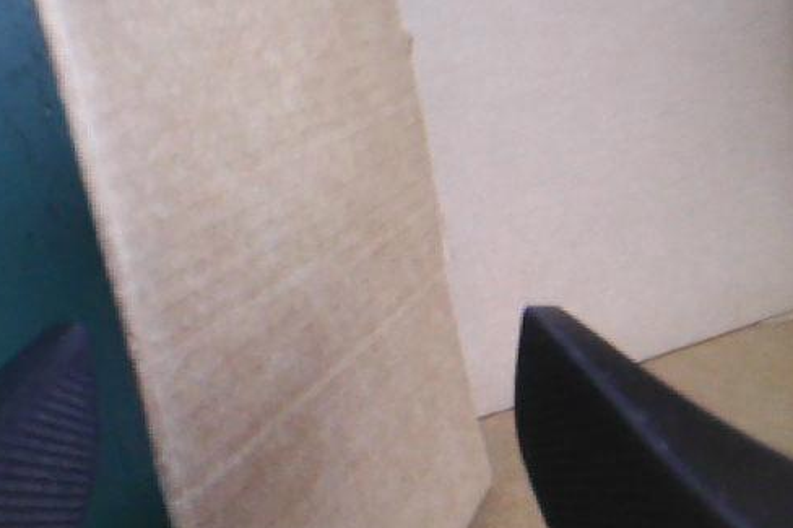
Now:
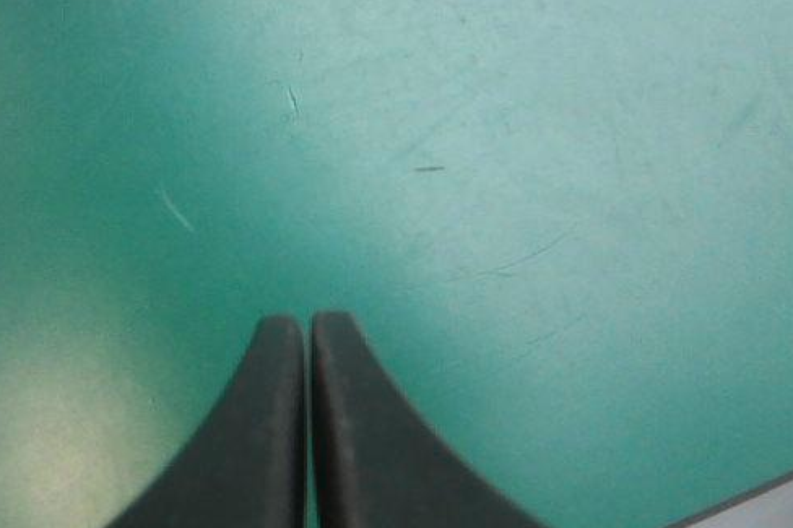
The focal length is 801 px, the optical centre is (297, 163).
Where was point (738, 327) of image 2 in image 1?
out of view
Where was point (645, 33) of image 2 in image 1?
out of view
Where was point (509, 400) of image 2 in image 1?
out of view
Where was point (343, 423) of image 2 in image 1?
on the gripper
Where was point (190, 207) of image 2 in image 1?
out of view
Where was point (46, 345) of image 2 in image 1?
out of view
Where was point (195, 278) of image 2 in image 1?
out of view
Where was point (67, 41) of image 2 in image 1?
out of view
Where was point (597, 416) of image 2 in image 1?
out of view
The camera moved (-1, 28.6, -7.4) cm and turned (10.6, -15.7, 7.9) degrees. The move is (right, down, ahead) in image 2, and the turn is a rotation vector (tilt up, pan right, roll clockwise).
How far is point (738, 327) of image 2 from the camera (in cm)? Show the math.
In image 1: out of view, so can't triangulate
Depth by eye ~ 24.6 cm
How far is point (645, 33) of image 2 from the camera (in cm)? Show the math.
In image 1: out of view, so can't triangulate
Depth by eye ~ 26.1 cm
